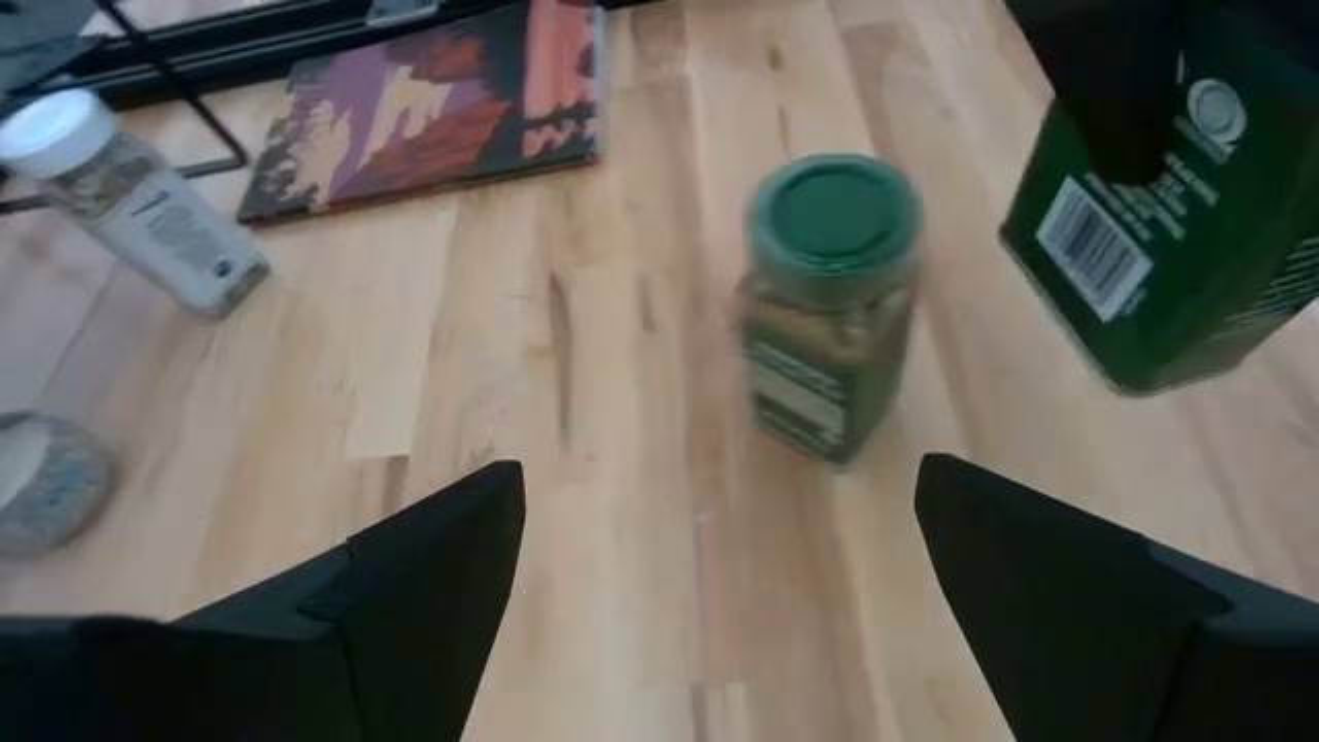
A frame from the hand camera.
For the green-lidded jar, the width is 50 mm.
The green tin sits 126 mm from the camera.
